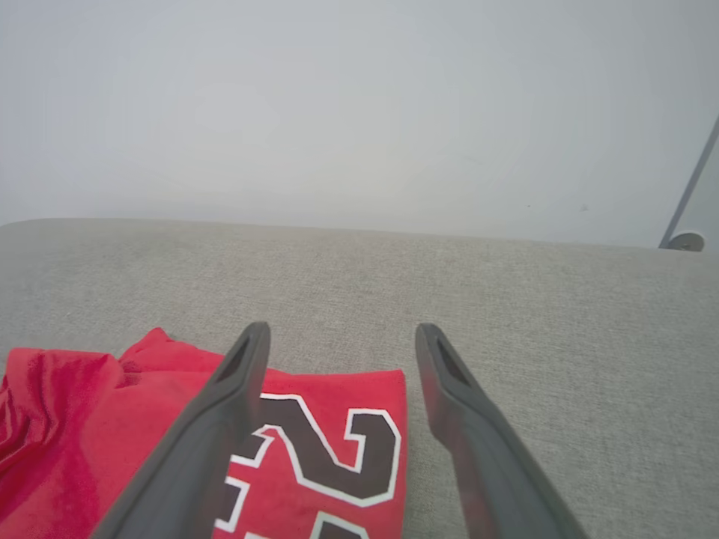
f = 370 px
The 3D distance between the point at [685, 443] and the point at [63, 64] comes to 82.6 centimeters.
From the viewpoint of this photo, the point at [511, 377] is 21.3 centimeters away.
Of the two, the point at [620, 67] and the point at [63, 64], the farther is the point at [63, 64].
From the lens, the point at [560, 174] is about 47.0 centimeters away.
As the crow flies, the point at [511, 377] to the point at [560, 174] is 35.0 centimeters.
